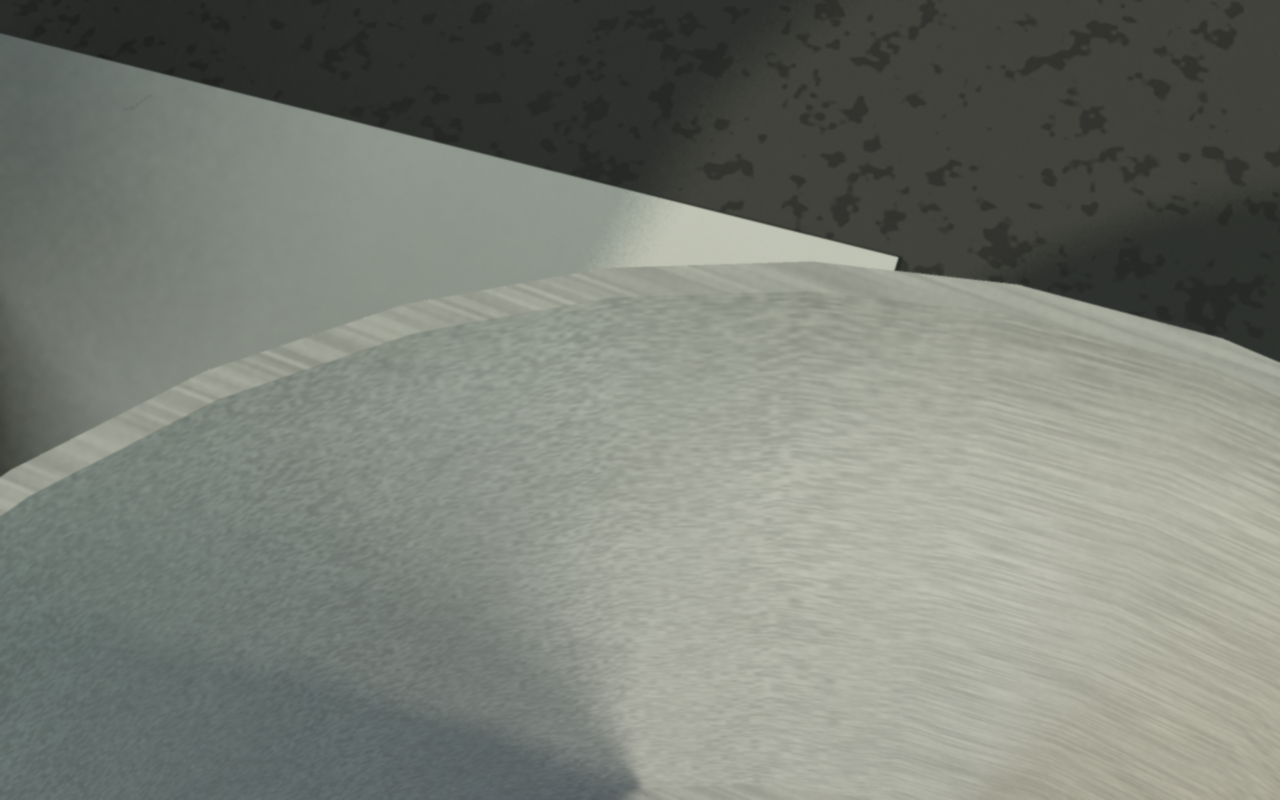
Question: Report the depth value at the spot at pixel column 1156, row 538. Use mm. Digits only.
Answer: 207

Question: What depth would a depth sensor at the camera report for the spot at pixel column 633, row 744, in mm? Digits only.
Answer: 269

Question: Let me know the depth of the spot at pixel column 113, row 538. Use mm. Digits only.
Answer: 189

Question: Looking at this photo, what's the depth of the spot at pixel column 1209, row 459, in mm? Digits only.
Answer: 193

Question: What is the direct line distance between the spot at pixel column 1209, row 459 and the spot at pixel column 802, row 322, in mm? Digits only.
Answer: 38

